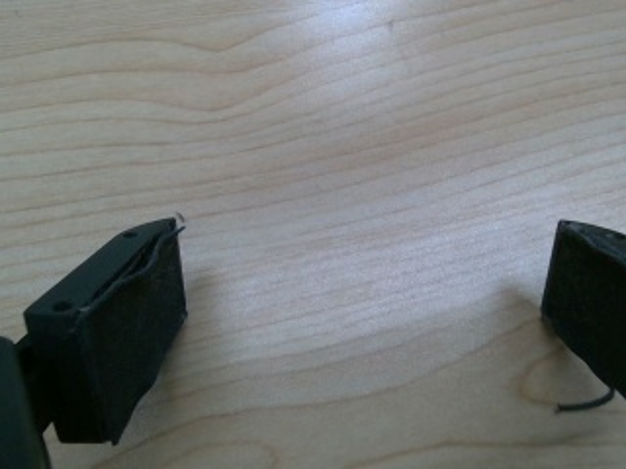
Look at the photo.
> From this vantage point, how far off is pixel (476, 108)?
approx. 5.0 inches
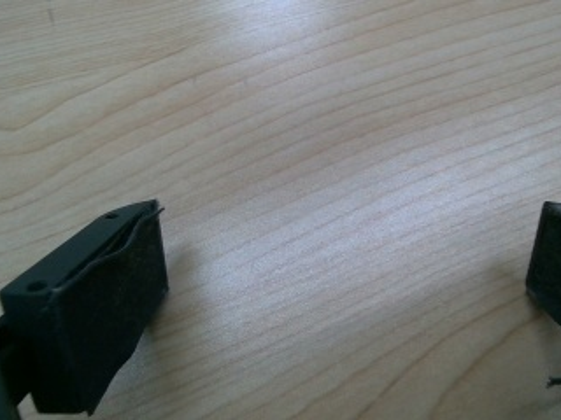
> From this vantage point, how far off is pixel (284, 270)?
approx. 3.9 inches
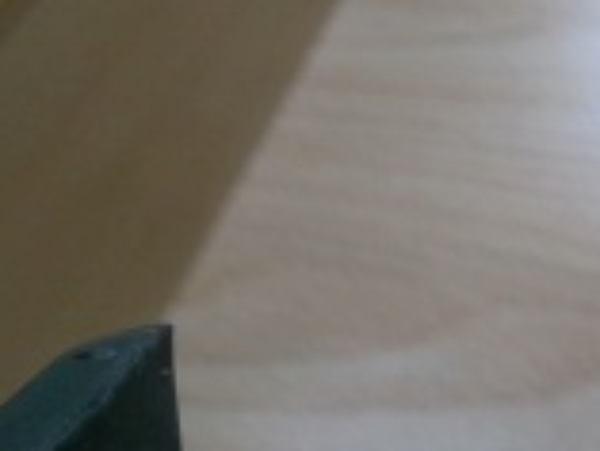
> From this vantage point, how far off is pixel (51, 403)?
approx. 3.1 inches
